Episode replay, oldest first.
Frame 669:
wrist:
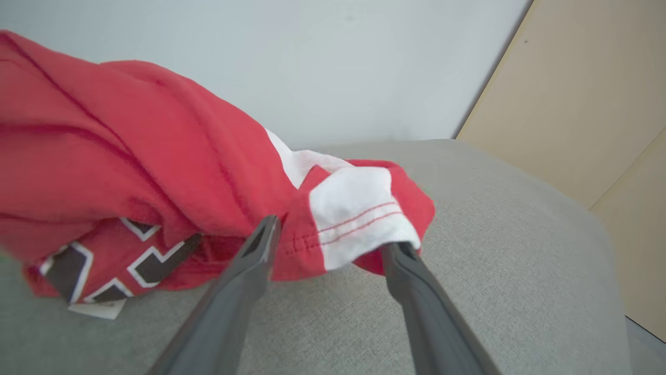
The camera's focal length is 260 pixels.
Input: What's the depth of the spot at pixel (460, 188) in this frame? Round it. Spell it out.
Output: fifteen inches
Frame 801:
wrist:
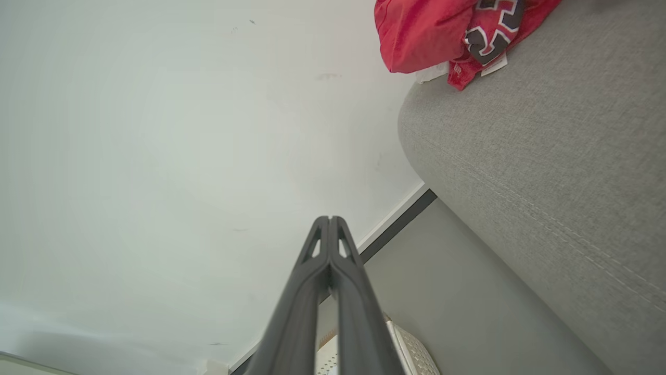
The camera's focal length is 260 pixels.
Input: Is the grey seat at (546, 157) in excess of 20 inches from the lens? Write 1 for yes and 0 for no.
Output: 0
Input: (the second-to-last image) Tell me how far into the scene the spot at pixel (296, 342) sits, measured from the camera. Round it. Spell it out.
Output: six inches
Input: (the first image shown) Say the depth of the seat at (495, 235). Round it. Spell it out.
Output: eleven inches
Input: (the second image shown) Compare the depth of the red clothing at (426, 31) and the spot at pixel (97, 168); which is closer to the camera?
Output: the red clothing at (426, 31)
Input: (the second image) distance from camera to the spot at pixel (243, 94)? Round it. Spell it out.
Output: twenty inches
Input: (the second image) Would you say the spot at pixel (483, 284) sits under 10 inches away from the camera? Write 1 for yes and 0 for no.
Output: 0
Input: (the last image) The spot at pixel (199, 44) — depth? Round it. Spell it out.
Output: eighteen inches
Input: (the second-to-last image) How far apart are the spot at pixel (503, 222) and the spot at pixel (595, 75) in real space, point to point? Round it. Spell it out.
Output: twenty-nine inches
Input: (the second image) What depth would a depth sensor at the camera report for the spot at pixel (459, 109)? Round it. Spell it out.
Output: eleven inches
